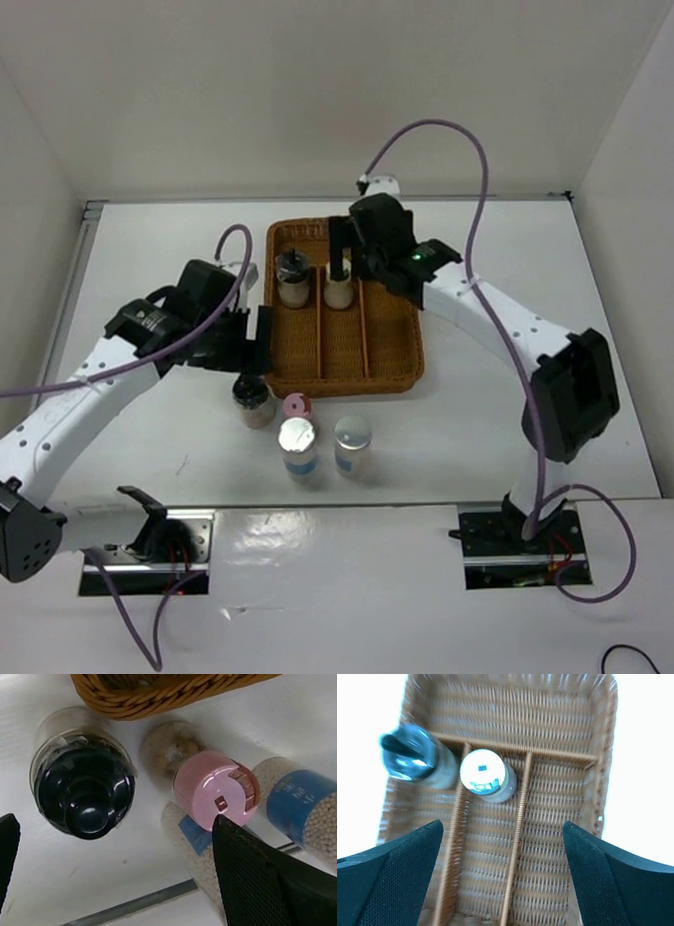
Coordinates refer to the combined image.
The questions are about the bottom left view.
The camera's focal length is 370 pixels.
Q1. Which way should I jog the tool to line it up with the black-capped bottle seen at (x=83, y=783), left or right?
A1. left

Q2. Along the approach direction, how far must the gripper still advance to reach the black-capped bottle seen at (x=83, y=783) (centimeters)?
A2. about 3.7 cm

